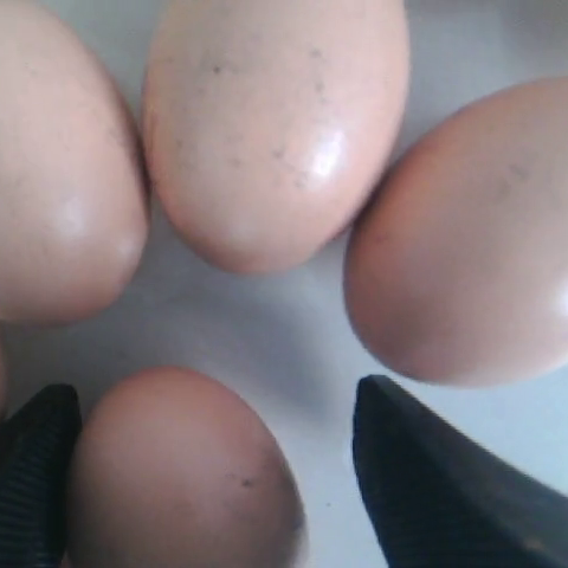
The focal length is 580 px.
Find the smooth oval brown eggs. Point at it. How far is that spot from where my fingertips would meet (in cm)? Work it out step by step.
Where the fingertips would meet: pixel (217, 424), depth ≈ 12.0 cm
Smooth oval brown eggs: pixel (182, 475), depth ≈ 8.6 cm
Forward = object depth - fingertip depth = 8.6 - 12.0 = -3.4 cm
Right of the fingertips ≈ -0.6 cm
Down from the fingertips ≈ -0.2 cm
Straight-line distance = sqrt(forward^2 + right^2 + down^2) = sqrt((-3.4)^2 + (-0.6)^2 + (-0.2)^2) = 3.5 cm
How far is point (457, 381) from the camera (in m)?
0.093
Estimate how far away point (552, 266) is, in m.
0.082
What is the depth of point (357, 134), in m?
0.085
